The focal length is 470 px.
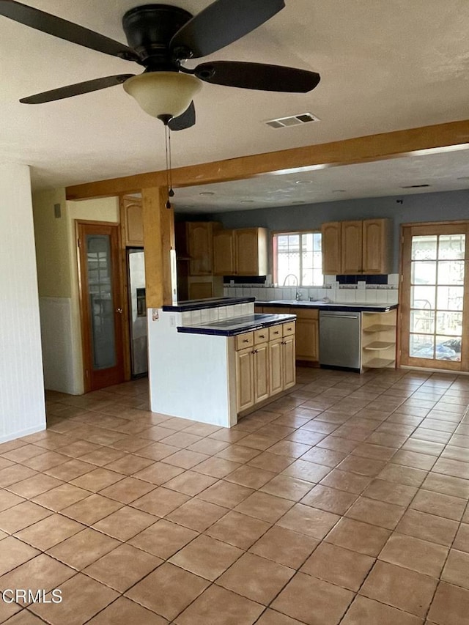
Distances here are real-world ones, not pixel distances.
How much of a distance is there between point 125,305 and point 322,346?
9.08 ft

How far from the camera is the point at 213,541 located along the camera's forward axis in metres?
2.55

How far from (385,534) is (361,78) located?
2.39m

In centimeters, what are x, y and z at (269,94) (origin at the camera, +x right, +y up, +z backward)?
(18, 116, -251)

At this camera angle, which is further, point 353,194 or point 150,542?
point 353,194

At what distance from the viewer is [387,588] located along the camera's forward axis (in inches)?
84.7

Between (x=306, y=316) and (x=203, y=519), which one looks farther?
(x=306, y=316)

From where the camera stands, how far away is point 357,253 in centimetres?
667

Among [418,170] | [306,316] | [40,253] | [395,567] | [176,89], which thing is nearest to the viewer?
[176,89]

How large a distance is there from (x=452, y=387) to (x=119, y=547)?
14.6 feet

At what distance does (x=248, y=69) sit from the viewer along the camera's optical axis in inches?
68.5

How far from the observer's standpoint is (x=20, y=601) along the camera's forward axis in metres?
2.12

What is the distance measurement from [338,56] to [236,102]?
28.7 inches

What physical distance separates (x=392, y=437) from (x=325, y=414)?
0.82 metres

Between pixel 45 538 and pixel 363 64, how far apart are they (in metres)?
2.92

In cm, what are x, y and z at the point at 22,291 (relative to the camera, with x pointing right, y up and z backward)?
(-189, 18, -421)

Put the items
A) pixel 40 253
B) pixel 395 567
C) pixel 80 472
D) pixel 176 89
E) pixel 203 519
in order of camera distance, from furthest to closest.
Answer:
pixel 40 253, pixel 80 472, pixel 203 519, pixel 395 567, pixel 176 89

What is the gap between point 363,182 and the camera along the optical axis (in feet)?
18.0

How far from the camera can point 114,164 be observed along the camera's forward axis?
417 cm

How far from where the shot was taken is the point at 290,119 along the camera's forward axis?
296cm

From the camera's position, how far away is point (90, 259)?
18.4 feet

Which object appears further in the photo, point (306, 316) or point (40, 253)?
point (306, 316)

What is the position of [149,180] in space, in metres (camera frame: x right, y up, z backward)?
(-0.83, 1.29, -4.62)
